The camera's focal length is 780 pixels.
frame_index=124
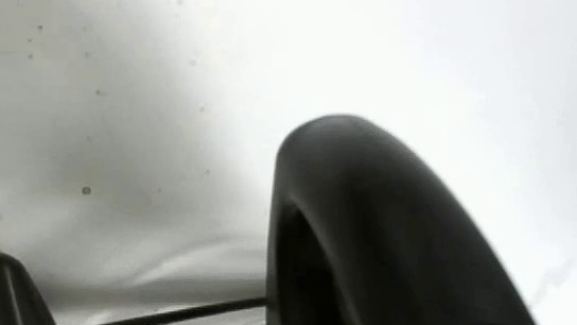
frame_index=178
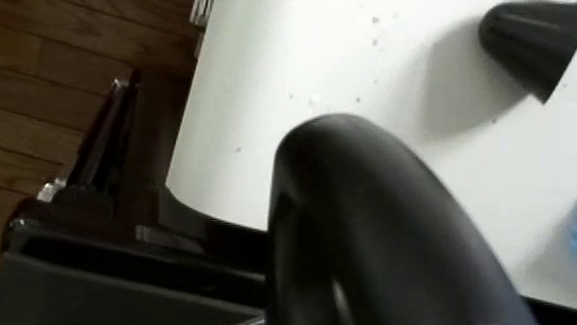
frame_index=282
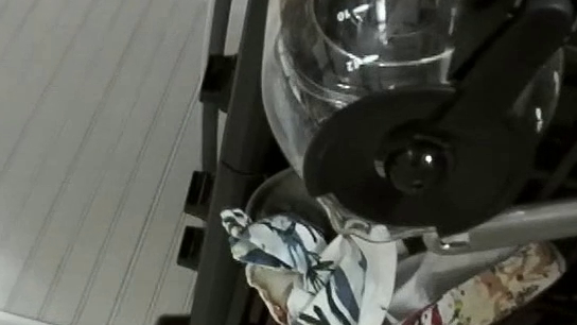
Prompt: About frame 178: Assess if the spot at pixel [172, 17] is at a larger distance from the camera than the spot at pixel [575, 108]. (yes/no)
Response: yes

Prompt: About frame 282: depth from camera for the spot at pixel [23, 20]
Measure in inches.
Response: 52.1

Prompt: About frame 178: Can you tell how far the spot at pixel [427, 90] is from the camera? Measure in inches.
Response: 10.8

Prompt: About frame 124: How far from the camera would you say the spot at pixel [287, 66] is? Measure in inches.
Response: 9.5

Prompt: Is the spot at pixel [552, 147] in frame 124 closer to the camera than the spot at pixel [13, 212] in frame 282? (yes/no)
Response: yes

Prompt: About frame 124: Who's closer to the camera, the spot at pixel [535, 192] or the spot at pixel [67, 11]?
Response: spot at pixel [67, 11]

